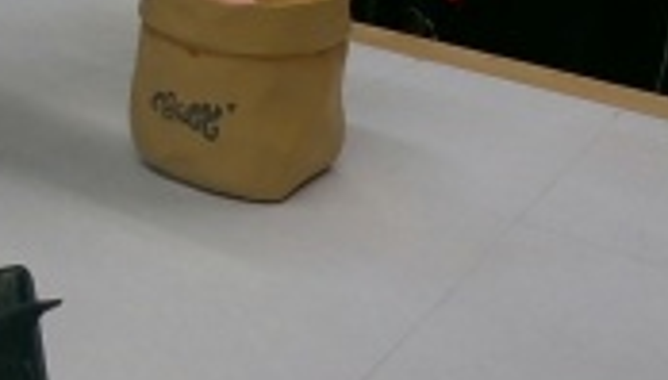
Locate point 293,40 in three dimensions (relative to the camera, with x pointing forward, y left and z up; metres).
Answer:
(0.300, 0.013, 0.052)

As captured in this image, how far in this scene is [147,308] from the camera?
0.26 metres

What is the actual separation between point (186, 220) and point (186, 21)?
7.0 centimetres

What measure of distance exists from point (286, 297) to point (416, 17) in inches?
73.56

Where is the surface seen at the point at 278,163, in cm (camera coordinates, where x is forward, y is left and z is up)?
(31.6, 2.0, 0.9)

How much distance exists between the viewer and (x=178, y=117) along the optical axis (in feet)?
1.04

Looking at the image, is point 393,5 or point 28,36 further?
point 393,5

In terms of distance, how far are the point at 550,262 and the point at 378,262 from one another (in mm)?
62

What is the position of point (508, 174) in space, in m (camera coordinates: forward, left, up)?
(0.358, -0.076, 0.006)

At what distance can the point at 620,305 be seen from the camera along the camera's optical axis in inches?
10.62

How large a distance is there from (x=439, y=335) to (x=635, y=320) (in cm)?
6.6

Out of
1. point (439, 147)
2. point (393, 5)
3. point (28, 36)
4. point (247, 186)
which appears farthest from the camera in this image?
point (393, 5)

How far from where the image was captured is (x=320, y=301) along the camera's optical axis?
267 mm

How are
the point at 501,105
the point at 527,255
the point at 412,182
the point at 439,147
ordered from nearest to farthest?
the point at 527,255 < the point at 412,182 < the point at 439,147 < the point at 501,105

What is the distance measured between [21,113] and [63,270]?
0.14 meters

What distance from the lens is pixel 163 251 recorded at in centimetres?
29.0

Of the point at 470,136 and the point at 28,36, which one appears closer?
the point at 470,136

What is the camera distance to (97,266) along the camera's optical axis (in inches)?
10.97

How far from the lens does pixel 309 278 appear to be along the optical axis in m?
0.28

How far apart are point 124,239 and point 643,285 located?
0.594 ft

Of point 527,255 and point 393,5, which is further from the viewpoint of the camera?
point 393,5

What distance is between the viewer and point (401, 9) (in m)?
2.04

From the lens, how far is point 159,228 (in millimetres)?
303
